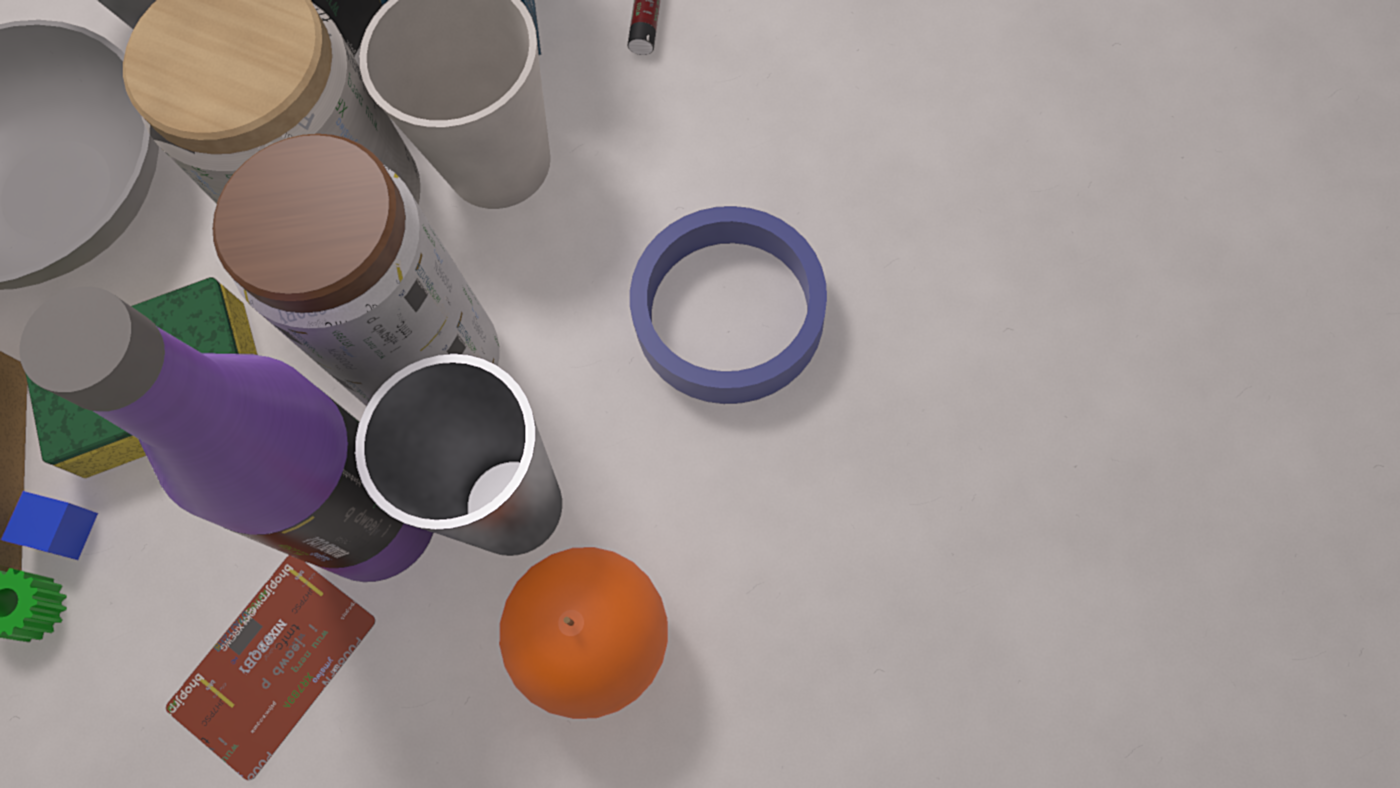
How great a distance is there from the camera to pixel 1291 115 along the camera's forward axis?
544 mm

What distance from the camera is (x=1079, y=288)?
1.709 ft

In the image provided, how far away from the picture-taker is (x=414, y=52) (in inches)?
19.90

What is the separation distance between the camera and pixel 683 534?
494 millimetres

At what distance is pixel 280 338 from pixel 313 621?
0.467 feet

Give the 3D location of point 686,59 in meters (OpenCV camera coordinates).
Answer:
(-0.007, -0.178, 0.574)

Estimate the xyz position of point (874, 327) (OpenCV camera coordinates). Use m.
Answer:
(0.084, -0.032, 0.521)

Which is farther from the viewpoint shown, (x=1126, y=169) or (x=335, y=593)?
(x=1126, y=169)

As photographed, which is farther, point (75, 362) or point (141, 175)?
point (141, 175)

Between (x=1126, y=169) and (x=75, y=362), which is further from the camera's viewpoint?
(x=1126, y=169)

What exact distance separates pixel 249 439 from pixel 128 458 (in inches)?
8.40

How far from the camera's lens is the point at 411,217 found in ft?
1.31

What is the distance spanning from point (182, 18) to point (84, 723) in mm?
310

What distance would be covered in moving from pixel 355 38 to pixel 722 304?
0.822ft

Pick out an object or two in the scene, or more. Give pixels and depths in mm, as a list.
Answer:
- jar [345, 262]: 375 mm

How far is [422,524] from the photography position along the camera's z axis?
385mm

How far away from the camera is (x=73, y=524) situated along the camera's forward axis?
497 mm

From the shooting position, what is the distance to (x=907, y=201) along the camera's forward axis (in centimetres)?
54.1
